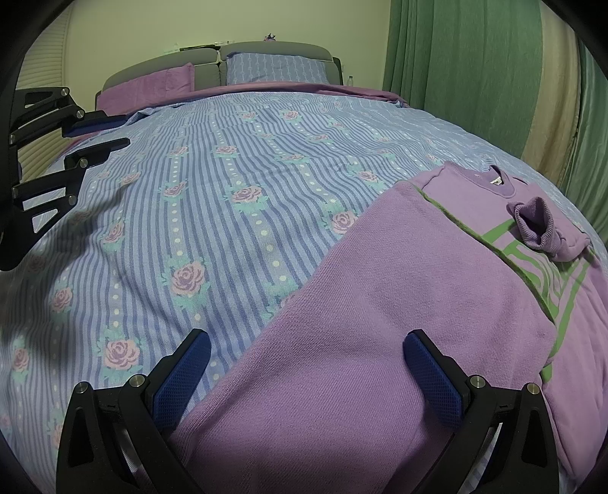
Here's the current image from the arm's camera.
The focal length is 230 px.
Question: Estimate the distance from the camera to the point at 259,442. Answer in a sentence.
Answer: It's 7.9 centimeters away.

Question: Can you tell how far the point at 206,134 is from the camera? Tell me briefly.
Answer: 39.0 centimeters or so.

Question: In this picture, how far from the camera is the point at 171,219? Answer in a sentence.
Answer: It's 20.9 centimeters away.

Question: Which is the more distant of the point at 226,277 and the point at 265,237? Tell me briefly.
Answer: the point at 265,237

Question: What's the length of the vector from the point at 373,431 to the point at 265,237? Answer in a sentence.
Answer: It's about 16.3 centimeters.

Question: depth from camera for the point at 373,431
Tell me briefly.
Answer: 8.4 centimeters from the camera.

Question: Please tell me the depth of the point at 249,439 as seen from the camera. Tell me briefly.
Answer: Depth: 7.9 centimeters.

